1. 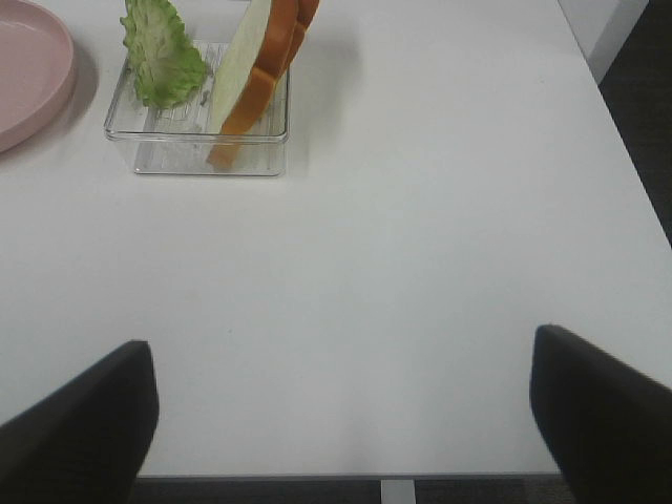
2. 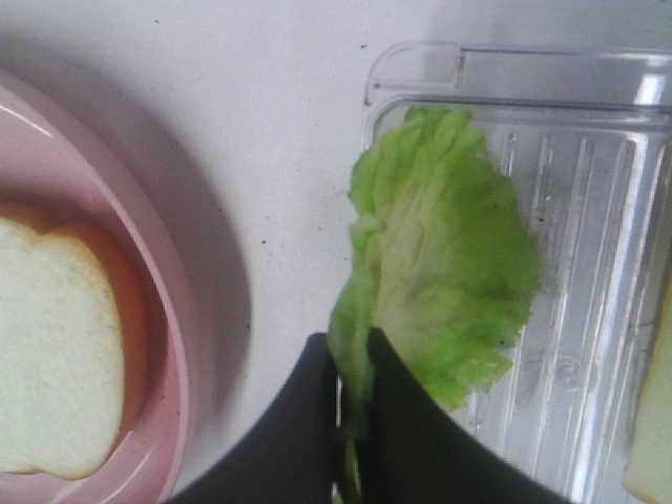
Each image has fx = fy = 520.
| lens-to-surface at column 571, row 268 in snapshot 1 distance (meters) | 0.396 |
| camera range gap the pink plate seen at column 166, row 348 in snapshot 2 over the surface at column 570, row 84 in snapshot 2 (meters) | 0.032 |
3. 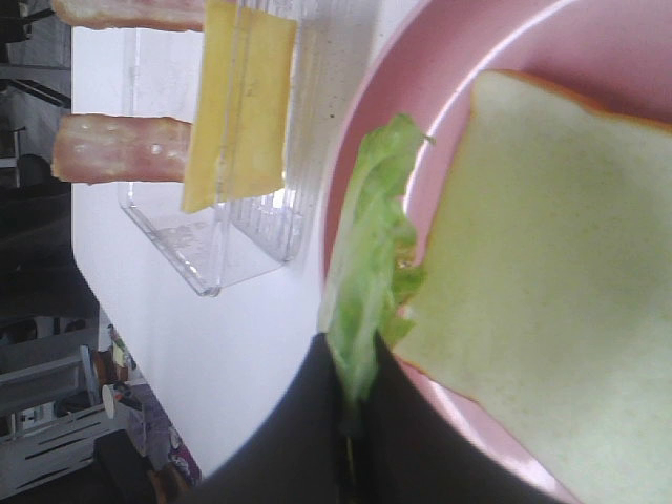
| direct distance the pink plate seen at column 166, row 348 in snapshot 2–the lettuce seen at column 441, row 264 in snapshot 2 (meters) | 0.102 |
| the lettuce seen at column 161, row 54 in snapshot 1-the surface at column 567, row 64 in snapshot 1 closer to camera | lettuce seen at column 161, row 54 in snapshot 1 |
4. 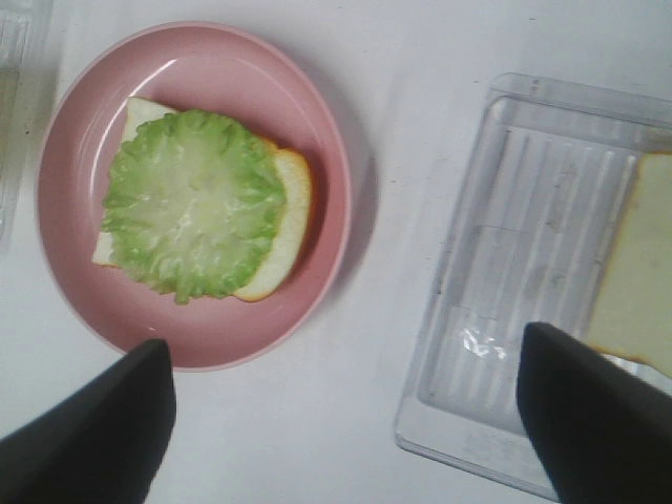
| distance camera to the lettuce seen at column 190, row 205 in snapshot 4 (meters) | 0.318 |
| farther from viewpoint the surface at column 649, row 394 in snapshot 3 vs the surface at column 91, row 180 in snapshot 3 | surface at column 91, row 180 in snapshot 3 |
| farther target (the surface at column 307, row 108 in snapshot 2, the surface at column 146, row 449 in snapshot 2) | surface at column 146, row 449 in snapshot 2 |
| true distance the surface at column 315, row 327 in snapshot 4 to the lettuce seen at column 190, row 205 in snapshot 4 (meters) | 0.109 |
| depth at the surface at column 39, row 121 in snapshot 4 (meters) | 0.371 |
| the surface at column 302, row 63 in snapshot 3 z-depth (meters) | 0.259 |
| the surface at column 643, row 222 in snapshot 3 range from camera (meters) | 0.123 |
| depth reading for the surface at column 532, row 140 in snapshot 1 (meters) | 0.471 |
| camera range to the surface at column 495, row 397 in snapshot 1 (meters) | 0.337 |
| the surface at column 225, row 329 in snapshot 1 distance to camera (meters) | 0.352 |
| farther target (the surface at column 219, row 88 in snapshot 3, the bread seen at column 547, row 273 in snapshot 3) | surface at column 219, row 88 in snapshot 3 |
